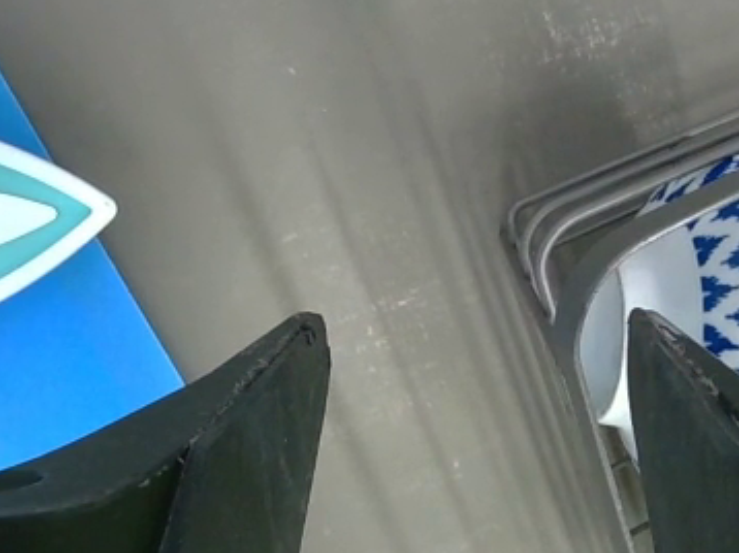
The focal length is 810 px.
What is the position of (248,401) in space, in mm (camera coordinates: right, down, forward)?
(-15, 16, 105)

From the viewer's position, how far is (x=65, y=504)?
0.07m

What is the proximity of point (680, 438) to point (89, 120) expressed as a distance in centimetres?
19.5

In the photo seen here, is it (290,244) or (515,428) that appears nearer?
(290,244)

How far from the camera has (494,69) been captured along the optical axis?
256mm

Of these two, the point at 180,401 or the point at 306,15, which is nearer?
the point at 180,401

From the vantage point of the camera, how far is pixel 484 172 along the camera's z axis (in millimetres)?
266

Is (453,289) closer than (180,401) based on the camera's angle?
No

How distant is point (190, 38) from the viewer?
239 millimetres

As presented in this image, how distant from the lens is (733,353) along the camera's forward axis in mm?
171

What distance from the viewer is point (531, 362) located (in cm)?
29.3

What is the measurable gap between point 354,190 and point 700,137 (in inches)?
4.96

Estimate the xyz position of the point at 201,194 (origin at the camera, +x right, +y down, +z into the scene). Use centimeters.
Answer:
(-5.1, -2.5, 25.4)

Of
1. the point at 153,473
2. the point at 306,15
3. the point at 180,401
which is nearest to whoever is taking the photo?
the point at 153,473

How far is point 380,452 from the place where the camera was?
0.29 meters

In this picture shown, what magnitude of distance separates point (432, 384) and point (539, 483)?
64 mm

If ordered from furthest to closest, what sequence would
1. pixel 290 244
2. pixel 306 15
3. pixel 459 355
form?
1. pixel 459 355
2. pixel 290 244
3. pixel 306 15

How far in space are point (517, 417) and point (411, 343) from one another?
0.05m

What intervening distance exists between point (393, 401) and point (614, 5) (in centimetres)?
15.5

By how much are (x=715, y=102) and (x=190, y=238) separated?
0.606 feet

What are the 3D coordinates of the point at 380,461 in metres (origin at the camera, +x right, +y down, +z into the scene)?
(0.005, 0.066, 0.294)

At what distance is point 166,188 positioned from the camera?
0.825ft

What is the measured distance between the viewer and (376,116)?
0.26m
